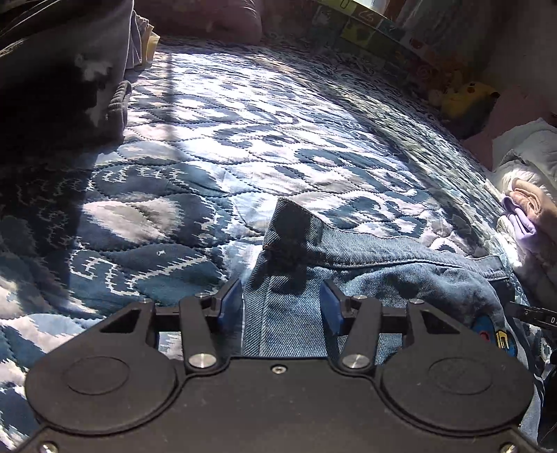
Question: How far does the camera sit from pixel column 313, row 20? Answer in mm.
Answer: Depth: 1097 mm.

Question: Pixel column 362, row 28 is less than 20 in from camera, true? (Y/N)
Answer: N

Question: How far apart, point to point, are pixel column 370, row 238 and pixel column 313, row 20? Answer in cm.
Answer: Just about 145.0 cm.

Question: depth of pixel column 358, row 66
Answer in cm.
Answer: I'd estimate 124.0 cm.

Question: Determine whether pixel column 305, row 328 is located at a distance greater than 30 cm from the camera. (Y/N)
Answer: N

